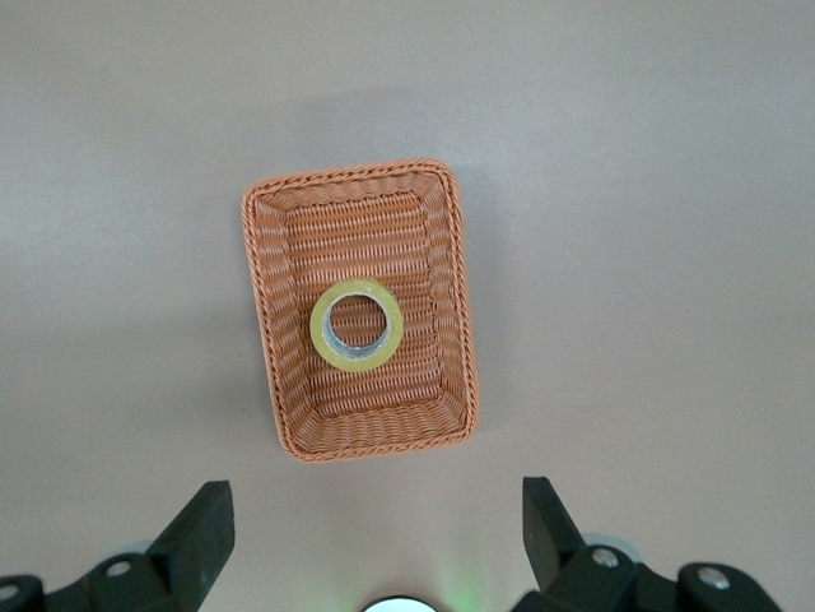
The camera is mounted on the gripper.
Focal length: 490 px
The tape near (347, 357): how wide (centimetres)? 11.6
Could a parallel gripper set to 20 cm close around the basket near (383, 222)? No.
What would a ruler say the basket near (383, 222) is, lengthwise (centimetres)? 33.9
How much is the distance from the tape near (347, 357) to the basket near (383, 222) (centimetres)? 17.4
